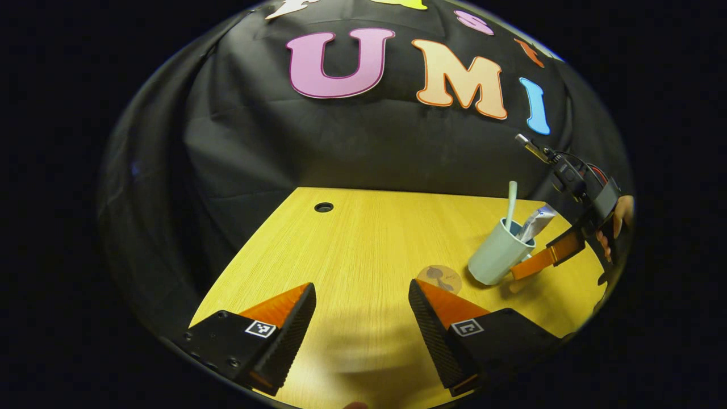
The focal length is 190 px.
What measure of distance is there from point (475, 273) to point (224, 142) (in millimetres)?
799

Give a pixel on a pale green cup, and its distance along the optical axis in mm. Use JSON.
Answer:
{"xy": [495, 260], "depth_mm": 223}

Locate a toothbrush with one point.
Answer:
[511,199]

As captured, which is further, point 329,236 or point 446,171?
point 446,171

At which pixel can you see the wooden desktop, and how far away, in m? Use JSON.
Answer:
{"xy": [352, 238], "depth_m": 0.382}

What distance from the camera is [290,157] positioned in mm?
523

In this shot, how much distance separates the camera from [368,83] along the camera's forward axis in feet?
1.273

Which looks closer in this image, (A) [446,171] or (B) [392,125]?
(B) [392,125]

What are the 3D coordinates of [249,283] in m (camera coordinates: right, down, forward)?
(-0.199, 0.152, 0.250)

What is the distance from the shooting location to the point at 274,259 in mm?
309

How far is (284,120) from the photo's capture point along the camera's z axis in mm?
449

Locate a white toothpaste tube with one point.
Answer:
(537,221)

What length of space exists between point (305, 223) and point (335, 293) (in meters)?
0.217

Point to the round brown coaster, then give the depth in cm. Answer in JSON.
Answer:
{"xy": [439, 278], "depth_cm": 28.9}

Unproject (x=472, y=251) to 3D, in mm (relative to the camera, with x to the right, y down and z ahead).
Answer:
(254, 117, 354)

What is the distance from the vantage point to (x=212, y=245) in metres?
0.576

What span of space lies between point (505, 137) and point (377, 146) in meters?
0.472

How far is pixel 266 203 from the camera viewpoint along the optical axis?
603 mm

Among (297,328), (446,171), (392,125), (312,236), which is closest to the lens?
(297,328)

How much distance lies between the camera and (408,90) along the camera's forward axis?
398mm

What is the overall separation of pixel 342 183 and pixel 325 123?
0.226 metres

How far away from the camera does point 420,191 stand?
59.9cm
